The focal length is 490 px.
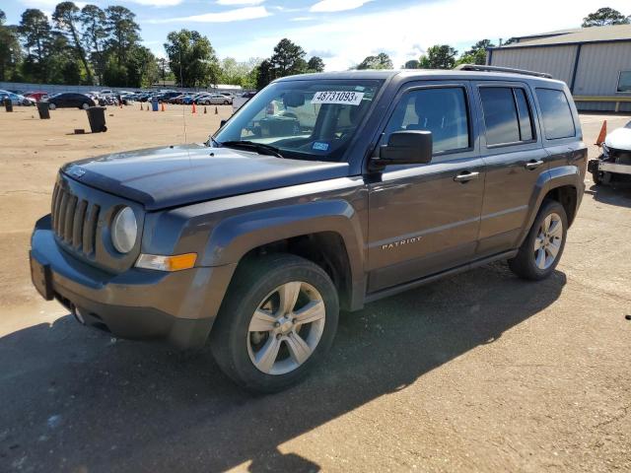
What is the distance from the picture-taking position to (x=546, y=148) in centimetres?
459

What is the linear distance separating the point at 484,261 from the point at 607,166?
6801 mm

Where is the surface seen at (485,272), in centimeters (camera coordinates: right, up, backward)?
(181, -38, -527)

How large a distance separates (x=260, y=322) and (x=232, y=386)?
1.80 feet

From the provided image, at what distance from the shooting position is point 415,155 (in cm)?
298

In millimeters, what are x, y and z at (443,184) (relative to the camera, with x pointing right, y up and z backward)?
(930, 377, -3604)

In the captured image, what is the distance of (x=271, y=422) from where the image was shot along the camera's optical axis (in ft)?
9.13

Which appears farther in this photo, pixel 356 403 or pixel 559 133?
pixel 559 133

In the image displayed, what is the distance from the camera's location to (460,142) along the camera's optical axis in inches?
151

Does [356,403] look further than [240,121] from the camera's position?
No

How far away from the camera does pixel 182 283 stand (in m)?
2.49

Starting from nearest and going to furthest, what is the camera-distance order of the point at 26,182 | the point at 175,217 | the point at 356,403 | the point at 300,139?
the point at 175,217, the point at 356,403, the point at 300,139, the point at 26,182

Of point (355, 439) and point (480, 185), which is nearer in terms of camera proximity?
point (355, 439)

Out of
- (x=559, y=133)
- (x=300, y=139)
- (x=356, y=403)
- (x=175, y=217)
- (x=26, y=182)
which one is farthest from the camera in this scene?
(x=26, y=182)

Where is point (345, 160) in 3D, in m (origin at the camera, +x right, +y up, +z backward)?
(0.19, 0.49, -3.16)

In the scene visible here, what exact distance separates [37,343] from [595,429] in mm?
3670

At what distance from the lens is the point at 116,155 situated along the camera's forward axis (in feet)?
11.6

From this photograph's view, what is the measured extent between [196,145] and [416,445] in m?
2.75

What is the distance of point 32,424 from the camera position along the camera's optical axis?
2715 mm

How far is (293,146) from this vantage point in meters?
3.49

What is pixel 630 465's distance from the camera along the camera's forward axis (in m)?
2.54

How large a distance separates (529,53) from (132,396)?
48.9 m

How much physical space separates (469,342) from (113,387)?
252 centimetres
